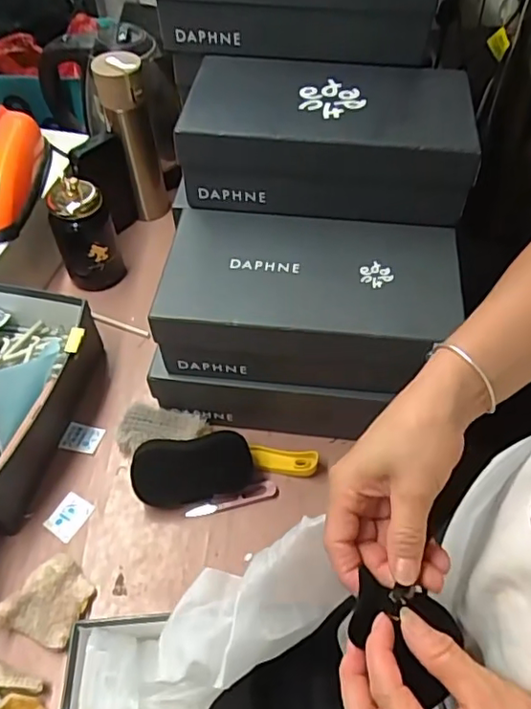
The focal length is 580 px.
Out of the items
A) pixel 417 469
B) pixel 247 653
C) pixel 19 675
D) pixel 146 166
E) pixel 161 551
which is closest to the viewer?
pixel 417 469

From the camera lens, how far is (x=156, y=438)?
65.8 centimetres

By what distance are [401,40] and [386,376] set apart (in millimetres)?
363

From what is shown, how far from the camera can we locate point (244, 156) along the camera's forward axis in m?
0.57

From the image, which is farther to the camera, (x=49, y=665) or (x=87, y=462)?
(x=87, y=462)

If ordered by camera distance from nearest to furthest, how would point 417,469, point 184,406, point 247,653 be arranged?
point 417,469 < point 247,653 < point 184,406

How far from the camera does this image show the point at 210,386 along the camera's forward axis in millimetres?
634

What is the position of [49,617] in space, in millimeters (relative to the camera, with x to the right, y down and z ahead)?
(-204, 248, 561)

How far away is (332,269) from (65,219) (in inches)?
14.08

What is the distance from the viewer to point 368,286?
570 mm

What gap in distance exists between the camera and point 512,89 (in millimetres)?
797

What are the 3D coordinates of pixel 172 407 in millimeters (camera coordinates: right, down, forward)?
(-106, 60, 675)

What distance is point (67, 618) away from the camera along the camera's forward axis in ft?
1.84

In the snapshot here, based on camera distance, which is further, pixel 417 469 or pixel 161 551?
pixel 161 551

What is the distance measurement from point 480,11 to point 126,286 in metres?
0.65

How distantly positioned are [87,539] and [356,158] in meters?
0.48

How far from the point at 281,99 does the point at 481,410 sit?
392 millimetres

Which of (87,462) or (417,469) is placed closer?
(417,469)

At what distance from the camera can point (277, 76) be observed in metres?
0.65

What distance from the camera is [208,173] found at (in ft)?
1.97

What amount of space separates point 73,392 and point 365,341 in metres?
0.38

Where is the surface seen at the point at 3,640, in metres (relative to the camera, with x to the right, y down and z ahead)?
(-0.246, 0.268, 0.559)

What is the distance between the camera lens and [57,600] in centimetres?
56.8
